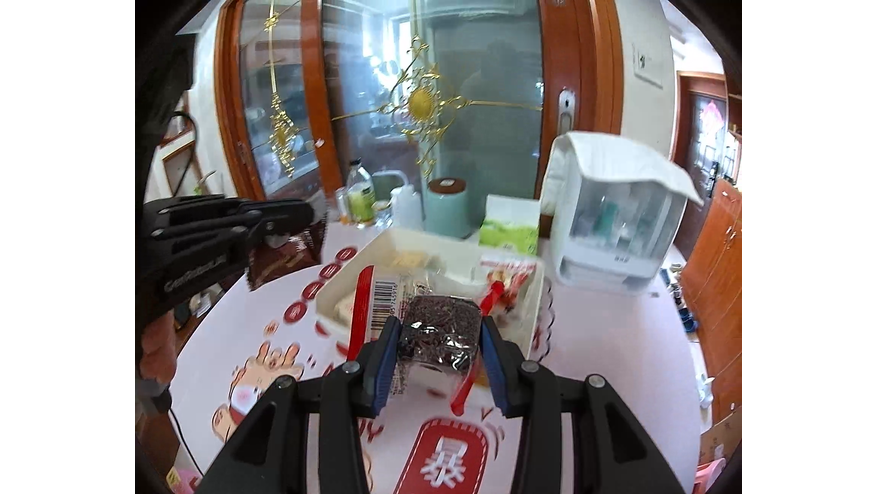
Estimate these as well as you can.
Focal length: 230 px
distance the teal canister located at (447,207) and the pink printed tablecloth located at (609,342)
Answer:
about 43.5cm
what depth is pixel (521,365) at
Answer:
about 7.7cm
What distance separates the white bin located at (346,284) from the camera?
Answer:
about 38.3cm
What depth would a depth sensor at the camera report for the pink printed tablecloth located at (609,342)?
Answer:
about 31.5cm
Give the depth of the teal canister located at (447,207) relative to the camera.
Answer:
about 50.9cm
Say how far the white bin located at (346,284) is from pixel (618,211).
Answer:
about 49.7cm
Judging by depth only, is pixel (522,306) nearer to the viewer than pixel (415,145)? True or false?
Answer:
true
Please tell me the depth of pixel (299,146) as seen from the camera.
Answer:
about 70.8cm
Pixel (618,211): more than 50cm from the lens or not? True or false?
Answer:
false
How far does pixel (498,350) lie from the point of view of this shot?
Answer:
about 8.7cm
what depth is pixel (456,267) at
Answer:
about 44.6cm
